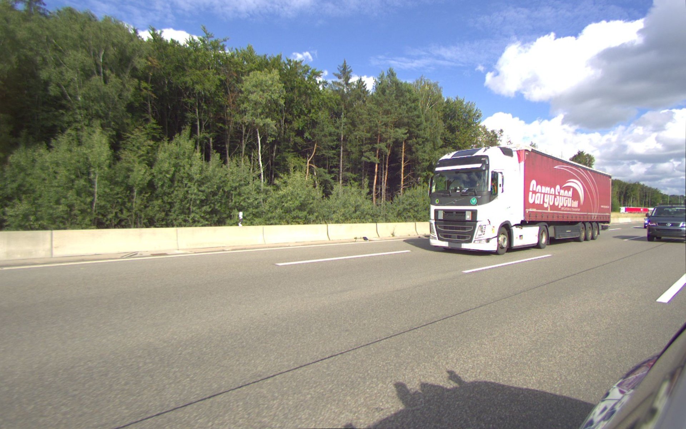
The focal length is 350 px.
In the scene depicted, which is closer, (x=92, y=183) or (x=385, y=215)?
(x=92, y=183)

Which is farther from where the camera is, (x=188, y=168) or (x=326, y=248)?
(x=188, y=168)

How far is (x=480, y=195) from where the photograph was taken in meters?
12.3

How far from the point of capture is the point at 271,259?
1076 centimetres

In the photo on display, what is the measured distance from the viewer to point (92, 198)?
25530 millimetres

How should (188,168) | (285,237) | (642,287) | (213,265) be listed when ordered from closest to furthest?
(642,287) < (213,265) < (285,237) < (188,168)

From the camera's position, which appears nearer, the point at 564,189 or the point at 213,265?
the point at 213,265

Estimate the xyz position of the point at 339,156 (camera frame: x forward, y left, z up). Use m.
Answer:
(58.23, -0.21, 8.56)

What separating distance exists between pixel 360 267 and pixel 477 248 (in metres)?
5.31

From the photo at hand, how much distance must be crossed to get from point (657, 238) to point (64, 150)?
3598cm

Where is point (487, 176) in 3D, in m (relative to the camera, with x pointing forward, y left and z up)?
(14.24, -5.97, 1.32)

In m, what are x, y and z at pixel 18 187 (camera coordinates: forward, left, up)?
(22.90, 20.68, 1.41)

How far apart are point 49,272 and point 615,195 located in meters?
28.3

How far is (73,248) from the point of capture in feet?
35.4

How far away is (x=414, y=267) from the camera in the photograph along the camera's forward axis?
9.39 m

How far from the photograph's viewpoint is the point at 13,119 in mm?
31682

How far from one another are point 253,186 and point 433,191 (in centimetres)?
2200

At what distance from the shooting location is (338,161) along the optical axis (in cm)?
6603

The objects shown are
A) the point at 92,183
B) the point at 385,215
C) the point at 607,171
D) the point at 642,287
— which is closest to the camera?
the point at 642,287

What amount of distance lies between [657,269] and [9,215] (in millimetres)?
32576

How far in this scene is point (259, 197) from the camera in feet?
112

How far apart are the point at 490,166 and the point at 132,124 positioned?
29.9 metres

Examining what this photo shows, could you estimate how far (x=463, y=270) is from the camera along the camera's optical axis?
8.92 metres
